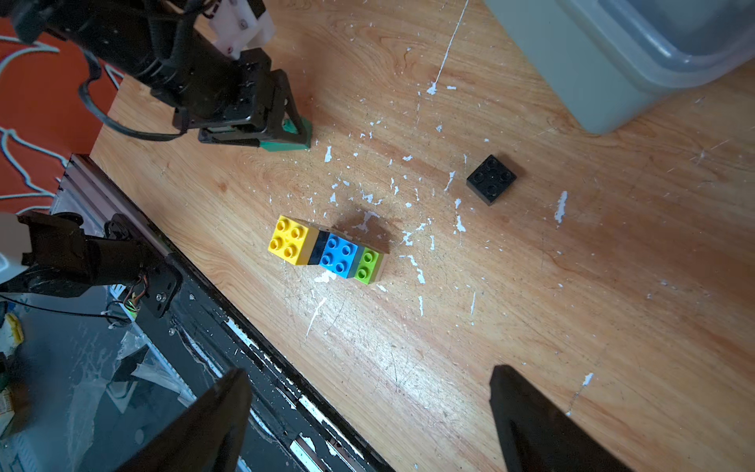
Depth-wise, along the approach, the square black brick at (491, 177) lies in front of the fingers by 7 in.
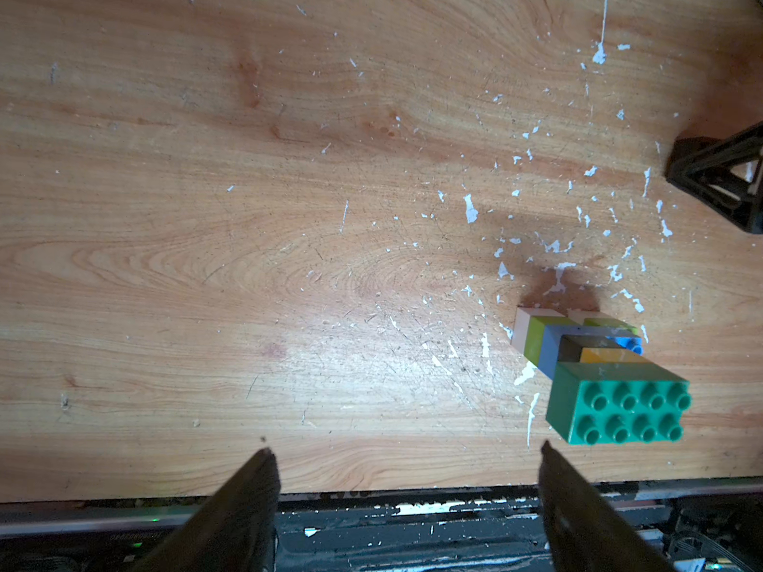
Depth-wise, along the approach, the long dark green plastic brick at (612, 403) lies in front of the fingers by 2 in.
